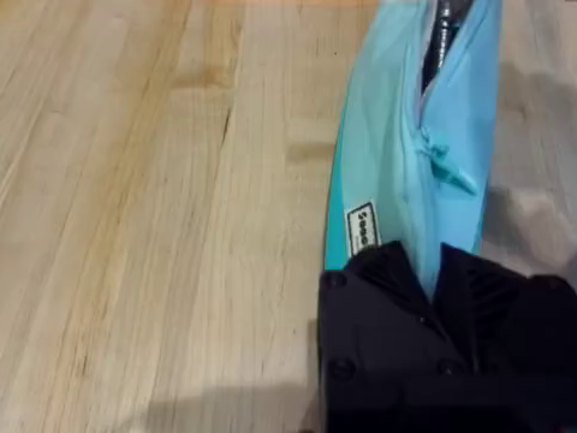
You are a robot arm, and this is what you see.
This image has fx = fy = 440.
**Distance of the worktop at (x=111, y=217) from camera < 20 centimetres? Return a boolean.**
False

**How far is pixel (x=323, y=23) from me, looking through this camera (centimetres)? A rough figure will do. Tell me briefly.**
Depth: 35 centimetres.

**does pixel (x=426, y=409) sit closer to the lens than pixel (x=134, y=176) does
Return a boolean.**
True

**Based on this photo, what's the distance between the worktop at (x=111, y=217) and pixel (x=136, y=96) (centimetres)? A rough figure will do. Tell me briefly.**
Best guess: 10 centimetres.

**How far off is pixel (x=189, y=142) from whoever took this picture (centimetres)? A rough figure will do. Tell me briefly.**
I'd say 31 centimetres.

